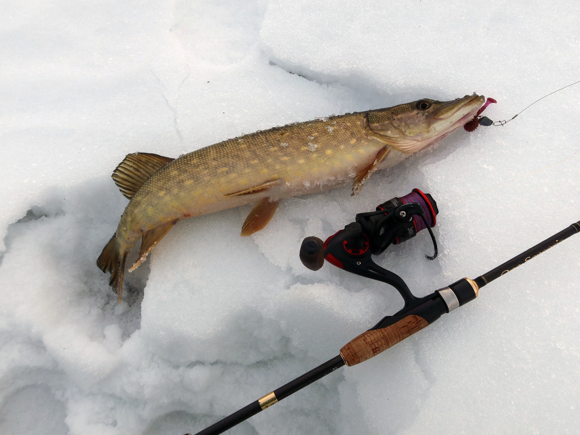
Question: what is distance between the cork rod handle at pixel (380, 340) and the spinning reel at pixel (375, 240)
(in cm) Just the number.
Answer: 10.3

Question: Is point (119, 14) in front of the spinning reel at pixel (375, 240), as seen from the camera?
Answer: nope

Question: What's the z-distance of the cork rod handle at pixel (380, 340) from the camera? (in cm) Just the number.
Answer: 37.3

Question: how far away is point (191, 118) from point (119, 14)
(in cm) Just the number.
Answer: 20.3

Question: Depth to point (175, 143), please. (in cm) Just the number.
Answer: 52.3

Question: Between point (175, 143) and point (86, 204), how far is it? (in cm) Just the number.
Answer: 13.9

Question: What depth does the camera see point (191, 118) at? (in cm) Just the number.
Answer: 53.0

